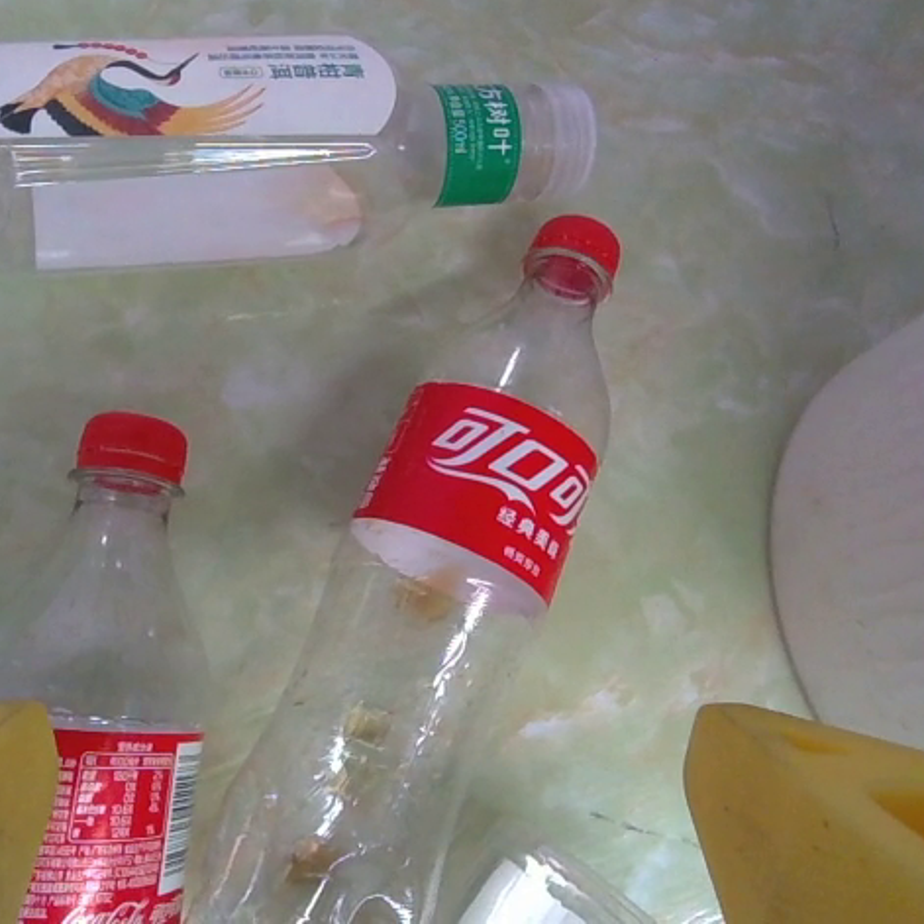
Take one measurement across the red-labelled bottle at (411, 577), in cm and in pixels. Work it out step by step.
True size: about 6.0 cm
Endpoints: (337, 549), (537, 626)
Size in pixels = sqrt((537 - 337)^2 + (626 - 549)^2) = 214 px
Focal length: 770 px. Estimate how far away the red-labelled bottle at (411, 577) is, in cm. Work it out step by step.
Depth = focal length * true size / size in pixels = 770 * 6.0 / 214 = 21.6 cm
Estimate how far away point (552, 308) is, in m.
0.26
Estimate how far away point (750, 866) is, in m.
0.08
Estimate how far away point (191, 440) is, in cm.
26.0
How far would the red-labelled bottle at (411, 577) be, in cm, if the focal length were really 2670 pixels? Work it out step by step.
Depth = focal length * true size / size in pixels = 2670 * 6.0 / 214 = 74.9 cm
